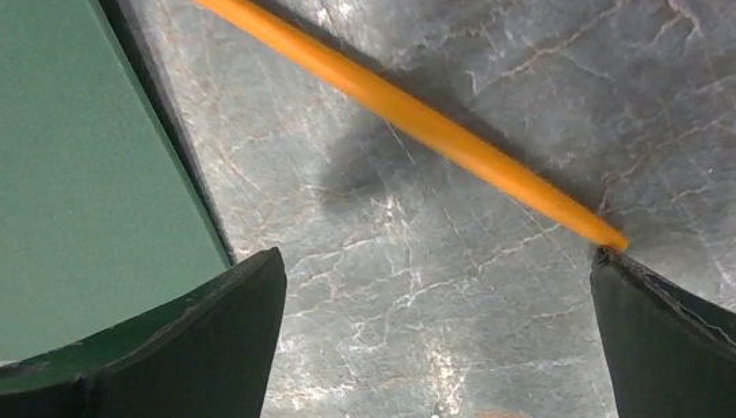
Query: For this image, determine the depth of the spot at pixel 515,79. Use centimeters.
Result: I'd estimate 13.2 cm.
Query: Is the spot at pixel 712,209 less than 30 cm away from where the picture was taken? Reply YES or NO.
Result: YES
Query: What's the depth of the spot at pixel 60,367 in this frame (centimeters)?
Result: Roughly 8.3 cm.
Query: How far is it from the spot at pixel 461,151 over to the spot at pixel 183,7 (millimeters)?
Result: It comes to 77 mm.
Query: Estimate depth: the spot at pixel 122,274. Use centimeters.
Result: It's about 20.8 cm away.
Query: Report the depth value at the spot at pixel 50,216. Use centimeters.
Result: The camera is 20.3 cm from the spot at pixel 50,216.
